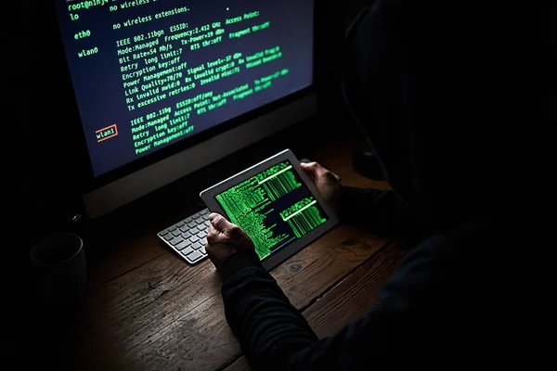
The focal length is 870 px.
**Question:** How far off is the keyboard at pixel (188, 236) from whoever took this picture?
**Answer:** Close to 185.9 centimeters.

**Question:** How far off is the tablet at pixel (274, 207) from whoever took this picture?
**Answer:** Close to 186.1 centimeters.

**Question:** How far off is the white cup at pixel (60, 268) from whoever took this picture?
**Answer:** Close to 162.8 centimeters.

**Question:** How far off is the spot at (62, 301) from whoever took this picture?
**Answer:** Close to 166.3 centimeters.

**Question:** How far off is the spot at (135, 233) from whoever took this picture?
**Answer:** Close to 189.7 centimeters.

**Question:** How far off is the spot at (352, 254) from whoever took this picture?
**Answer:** Close to 182.4 centimeters.

